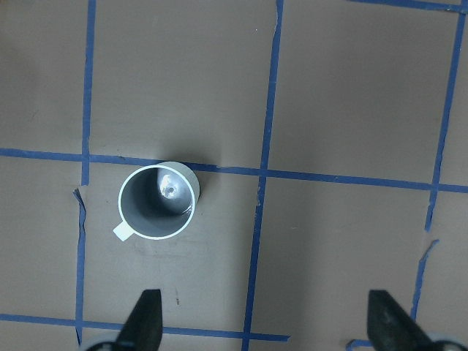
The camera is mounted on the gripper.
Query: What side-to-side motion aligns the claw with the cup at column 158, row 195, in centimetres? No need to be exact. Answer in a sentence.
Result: I need to move sideways to line up with the cup at column 158, row 195, and the move is 12 cm left.
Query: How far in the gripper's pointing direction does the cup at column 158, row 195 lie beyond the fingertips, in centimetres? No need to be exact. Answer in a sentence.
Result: The forward distance from the fingertips along the gripper's axis to the cup at column 158, row 195 is 30 cm.
